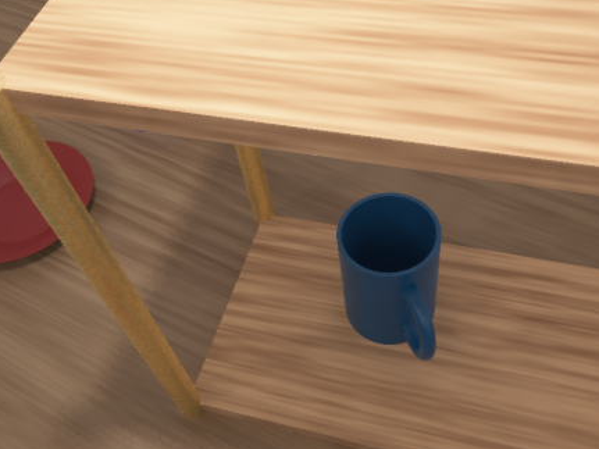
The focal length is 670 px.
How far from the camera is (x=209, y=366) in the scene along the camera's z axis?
49.1 cm

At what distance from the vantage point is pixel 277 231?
559mm

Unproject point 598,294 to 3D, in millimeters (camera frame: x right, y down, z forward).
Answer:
(219, 51, 489)

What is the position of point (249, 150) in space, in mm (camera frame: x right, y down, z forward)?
(-37, -54, 500)

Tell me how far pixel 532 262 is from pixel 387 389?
154 mm

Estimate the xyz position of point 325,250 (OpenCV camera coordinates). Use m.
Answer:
(0.021, 0.021, 0.541)

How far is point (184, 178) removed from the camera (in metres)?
0.625

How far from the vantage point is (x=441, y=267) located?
51.9 cm

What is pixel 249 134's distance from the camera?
224 millimetres

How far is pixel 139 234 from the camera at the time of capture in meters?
0.591

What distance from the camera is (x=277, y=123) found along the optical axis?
0.710 feet

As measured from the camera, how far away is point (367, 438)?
444 millimetres

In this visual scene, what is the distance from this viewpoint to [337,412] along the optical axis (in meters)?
0.458
